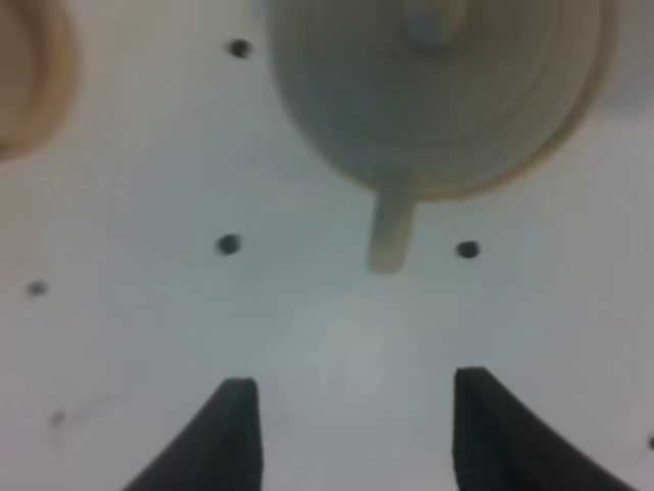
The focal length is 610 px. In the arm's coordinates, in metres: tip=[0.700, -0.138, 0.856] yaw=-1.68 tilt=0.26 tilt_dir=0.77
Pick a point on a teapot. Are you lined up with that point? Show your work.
Teapot: pixel (430, 81)
Spot straight below the gripper: (397, 262)
Error right in the picture ≈ 0.010 m
Error up in the picture ≈ 0.064 m
Picture right, in the arm's axes = (cos(yaw), sin(yaw)) = (cos(-1.68), sin(-1.68)) = (-0.109, -0.994)
Picture up, in the arm's axes = (-sin(yaw), cos(yaw)) = (0.994, -0.109)
Move = error right · picture right + error up · picture up = 0.010 · (-0.109, -0.994) + 0.064 · (0.994, -0.109) = (0.063, -0.017) m
Target = tip + move = (0.700, -0.138) + (0.063, -0.017) = (0.763, -0.155) m
Length of the move = √(0.063² + (-0.017)²) = 0.065 m
Lined up (within 0.02 m)? 0.065 ≥ 0.02, so no
